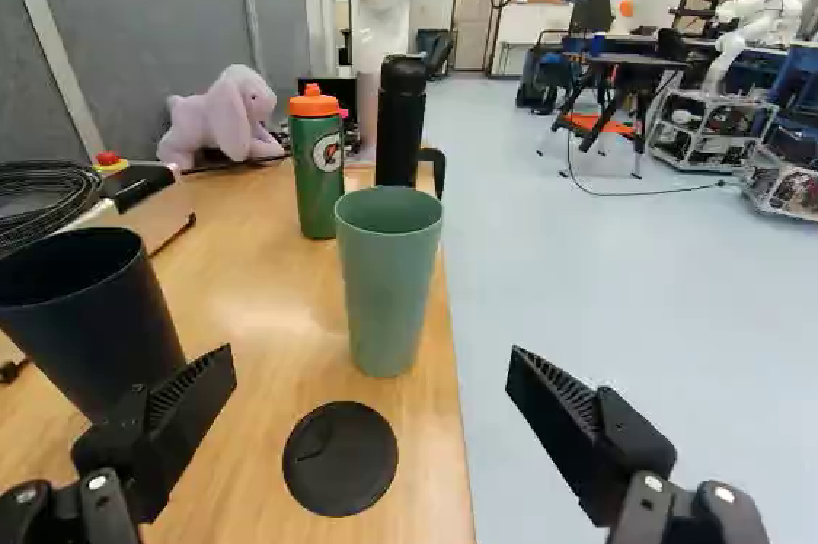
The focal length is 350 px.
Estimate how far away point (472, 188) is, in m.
2.551
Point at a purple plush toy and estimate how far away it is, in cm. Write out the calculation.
Pixel: (224, 118)
Edge pixels: (171, 123), (273, 107)
Span in the image = sqrt((273 - 171)^2 + (123 - 107)^2) = 103 px
Real span ≈ 22.5 cm
Distance = focal length * real span / span in the image = 350 * 22.5 / 103 = 76.5 cm
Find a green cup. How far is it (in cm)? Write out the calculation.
Pixel: (390, 223)
Edge pixels: (388, 186), (388, 376)
Span in the image = 376 - 186 = 190 px
Real span ≈ 17.9 cm
Distance = focal length * real span / span in the image = 350 * 17.9 / 190 = 33.0 cm
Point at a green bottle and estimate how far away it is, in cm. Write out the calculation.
Pixel: (316, 133)
Edge pixels: (312, 83), (322, 237)
Span in the image = sqrt((322 - 312)^2 + (237 - 83)^2) = 154 px
Real span ≈ 21.8 cm
Distance = focal length * real span / span in the image = 350 * 21.8 / 154 = 49.5 cm
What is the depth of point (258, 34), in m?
1.274
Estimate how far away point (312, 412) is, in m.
0.311
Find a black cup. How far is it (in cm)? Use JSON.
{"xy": [76, 297], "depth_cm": 18.6}
